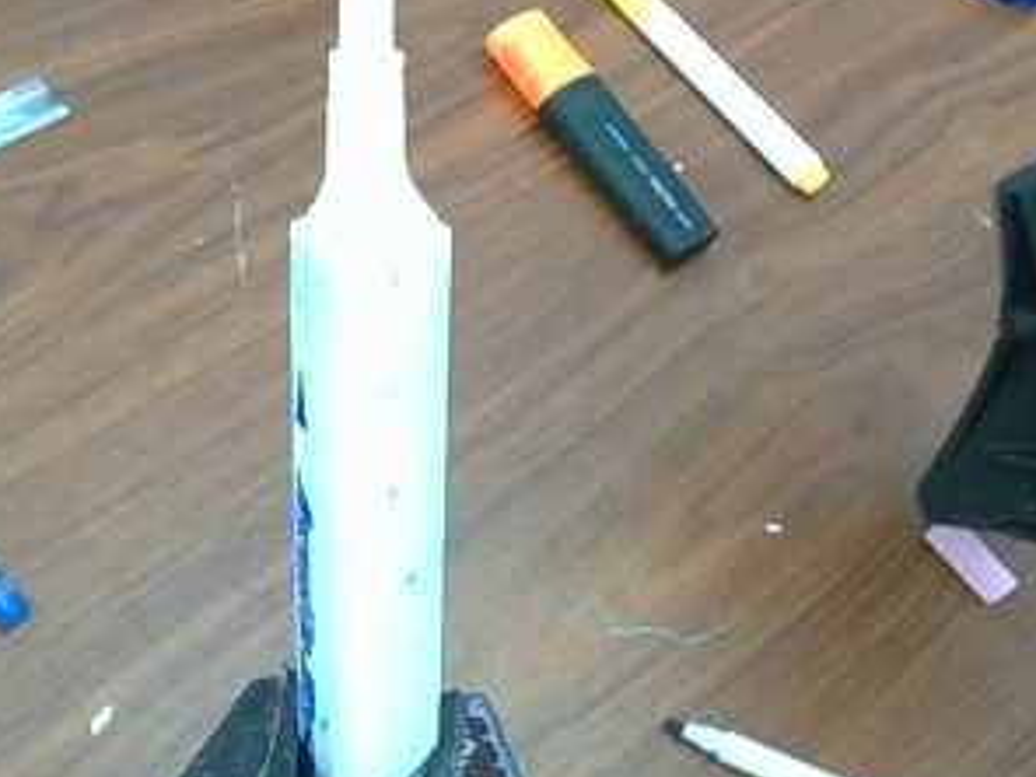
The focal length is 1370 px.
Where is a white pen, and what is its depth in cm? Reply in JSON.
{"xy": [369, 246], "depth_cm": 9.9}
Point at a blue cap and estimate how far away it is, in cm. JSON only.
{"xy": [1, 603], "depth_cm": 36.9}
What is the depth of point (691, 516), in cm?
42.9
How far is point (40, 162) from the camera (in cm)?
43.7
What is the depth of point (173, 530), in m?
0.395
